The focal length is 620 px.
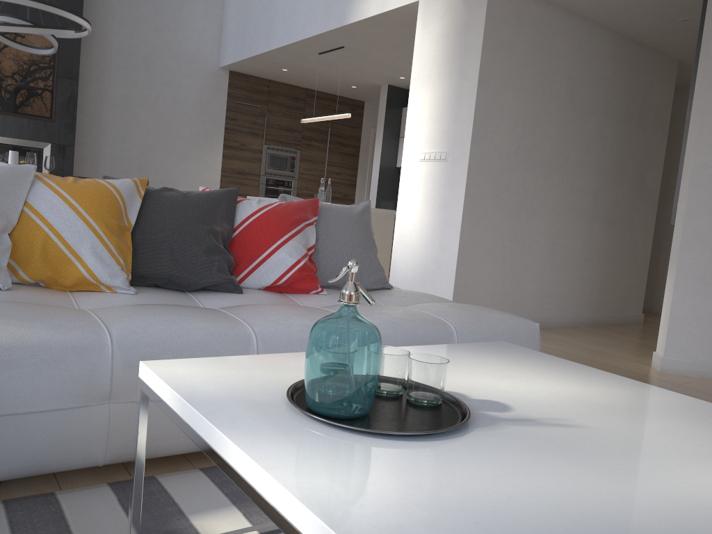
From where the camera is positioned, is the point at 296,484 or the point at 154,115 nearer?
the point at 296,484

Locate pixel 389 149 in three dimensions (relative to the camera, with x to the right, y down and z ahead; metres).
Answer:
(0.44, -1.57, 8.25)

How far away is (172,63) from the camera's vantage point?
7.80 meters

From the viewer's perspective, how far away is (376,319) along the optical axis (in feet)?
7.15

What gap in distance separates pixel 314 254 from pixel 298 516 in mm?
2037

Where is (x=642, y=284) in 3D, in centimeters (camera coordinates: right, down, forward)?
(274, 17, 589)

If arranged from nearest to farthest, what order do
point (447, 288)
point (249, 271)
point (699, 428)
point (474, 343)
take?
point (699, 428), point (474, 343), point (249, 271), point (447, 288)

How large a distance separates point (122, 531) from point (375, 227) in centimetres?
493

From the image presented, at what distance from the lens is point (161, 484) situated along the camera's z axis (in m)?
1.65

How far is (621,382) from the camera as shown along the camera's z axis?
4.91 feet

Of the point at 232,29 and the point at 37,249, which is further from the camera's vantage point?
the point at 232,29

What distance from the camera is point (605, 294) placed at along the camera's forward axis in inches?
219

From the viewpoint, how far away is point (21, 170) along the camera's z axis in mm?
2114

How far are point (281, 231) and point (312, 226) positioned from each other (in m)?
0.21

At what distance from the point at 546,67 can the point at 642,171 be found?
5.29ft

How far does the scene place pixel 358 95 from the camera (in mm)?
9100

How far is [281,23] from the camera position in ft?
22.2

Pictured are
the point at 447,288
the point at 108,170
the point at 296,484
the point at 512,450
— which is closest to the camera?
the point at 296,484

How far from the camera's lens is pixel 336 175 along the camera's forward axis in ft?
30.9

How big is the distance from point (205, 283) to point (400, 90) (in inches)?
256

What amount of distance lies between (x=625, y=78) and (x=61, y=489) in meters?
5.30

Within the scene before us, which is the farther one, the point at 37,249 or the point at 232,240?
the point at 232,240

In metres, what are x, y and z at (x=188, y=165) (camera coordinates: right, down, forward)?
(-2.19, -1.34, 8.09)
